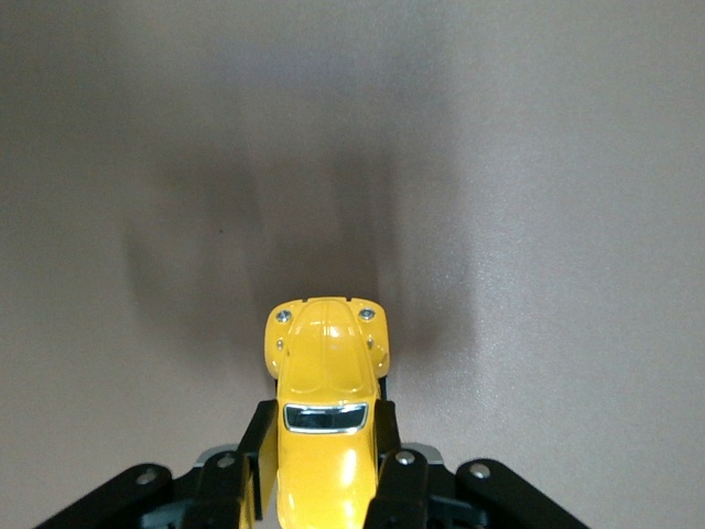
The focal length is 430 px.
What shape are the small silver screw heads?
Round
how far away is the spot at pixel <289, 125> from the camera in this shot
(Unit: inches)
6.6 in.
How far away does the spot at pixel <122, 258> sit from the point where this was shot (inches)?
7.1 in.
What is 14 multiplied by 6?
14 multiplied by 6 is 84.
Which of the car at <325, 417> or the spot at pixel <563, 234> is the shorter distance from the camera?
The car at <325, 417>.
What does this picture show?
A yellow toy car is held between the black jaws of a gripper above a plain surface.
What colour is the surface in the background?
The surface is grey.
